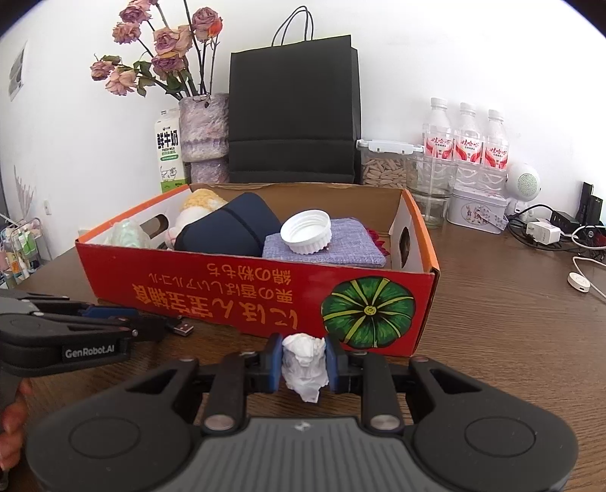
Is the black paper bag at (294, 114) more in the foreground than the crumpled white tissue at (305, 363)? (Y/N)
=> N
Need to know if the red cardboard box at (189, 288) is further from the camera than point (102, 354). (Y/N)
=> Y
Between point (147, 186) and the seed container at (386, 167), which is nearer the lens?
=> The seed container at (386, 167) is the nearer one.
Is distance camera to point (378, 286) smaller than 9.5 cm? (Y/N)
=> N
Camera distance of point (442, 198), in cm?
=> Depth: 41.6 cm.
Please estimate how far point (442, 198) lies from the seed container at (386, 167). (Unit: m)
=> The distance is about 0.111 m.
